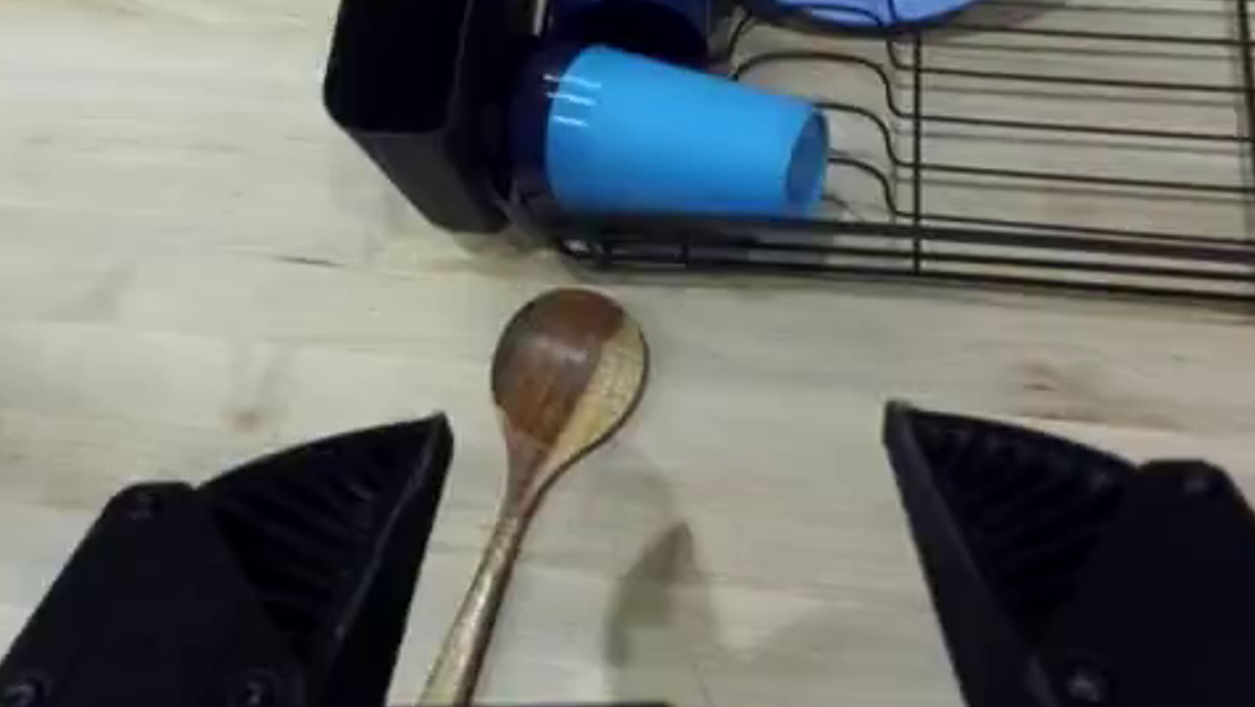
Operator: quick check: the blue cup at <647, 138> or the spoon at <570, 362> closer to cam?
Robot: the blue cup
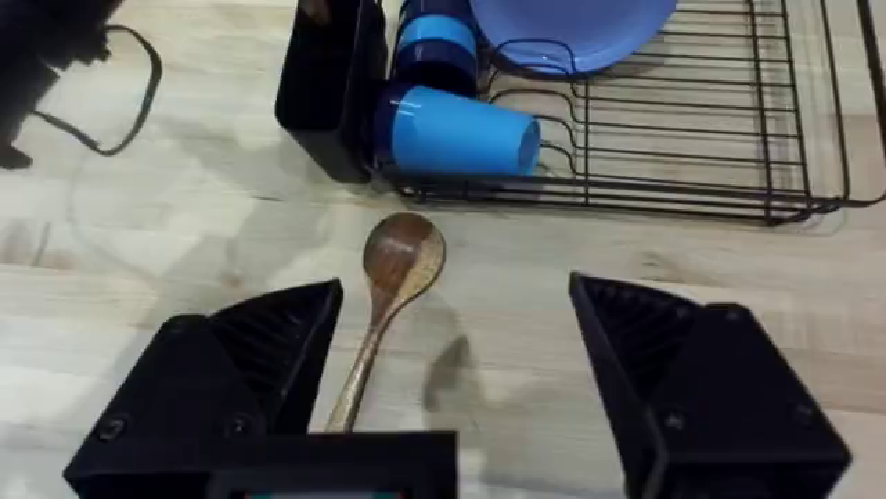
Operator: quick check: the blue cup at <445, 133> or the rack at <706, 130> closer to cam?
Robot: the blue cup
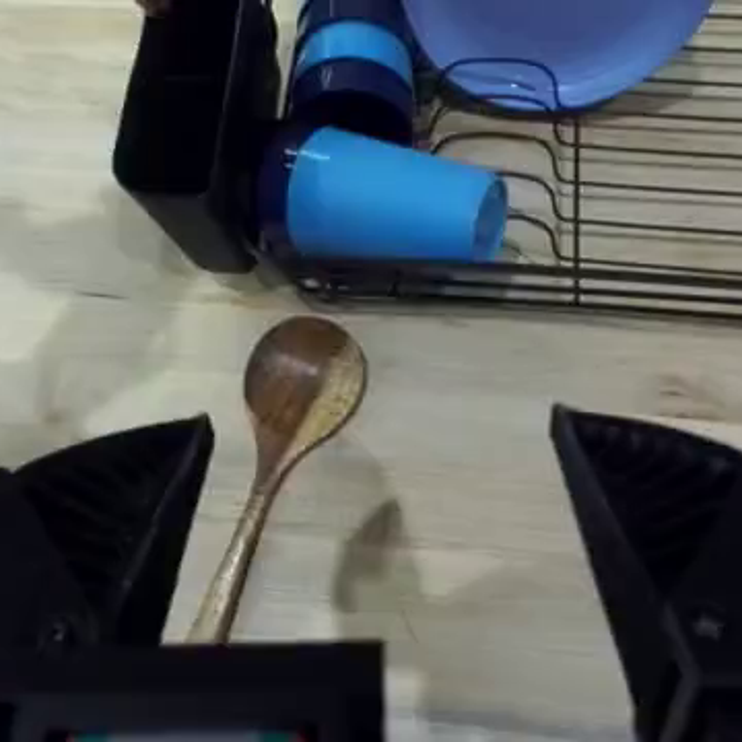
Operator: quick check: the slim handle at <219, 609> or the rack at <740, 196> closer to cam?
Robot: the slim handle
